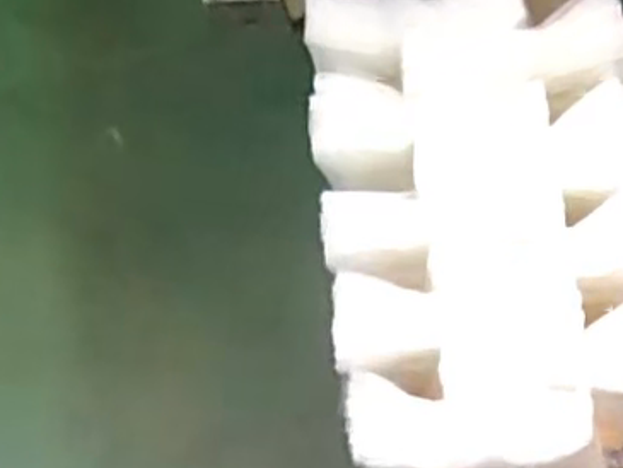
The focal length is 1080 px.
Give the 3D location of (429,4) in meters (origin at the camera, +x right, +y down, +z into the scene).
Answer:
(0.064, -0.124, 0.582)

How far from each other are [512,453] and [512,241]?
108 millimetres

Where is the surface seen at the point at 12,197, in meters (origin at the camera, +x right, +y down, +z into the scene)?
(-0.376, -0.047, 1.474)

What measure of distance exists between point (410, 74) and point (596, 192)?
0.116 metres

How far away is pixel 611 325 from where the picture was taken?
0.545 m

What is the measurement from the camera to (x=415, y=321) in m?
0.561

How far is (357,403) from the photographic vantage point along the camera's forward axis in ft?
1.848

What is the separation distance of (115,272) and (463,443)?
0.973m

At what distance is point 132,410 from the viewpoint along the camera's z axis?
4.636ft

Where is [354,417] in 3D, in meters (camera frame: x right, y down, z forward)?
(0.023, 0.095, 0.564)

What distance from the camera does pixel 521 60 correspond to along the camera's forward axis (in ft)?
1.856

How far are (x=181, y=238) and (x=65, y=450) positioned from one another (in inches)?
11.81

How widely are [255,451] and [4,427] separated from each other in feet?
0.987

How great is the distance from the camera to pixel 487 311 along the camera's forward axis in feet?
1.815

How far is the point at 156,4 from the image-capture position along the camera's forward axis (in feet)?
5.020

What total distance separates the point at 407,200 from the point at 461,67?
0.077m

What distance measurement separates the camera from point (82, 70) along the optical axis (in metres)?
1.510

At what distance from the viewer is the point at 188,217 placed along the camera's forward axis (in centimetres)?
147.8
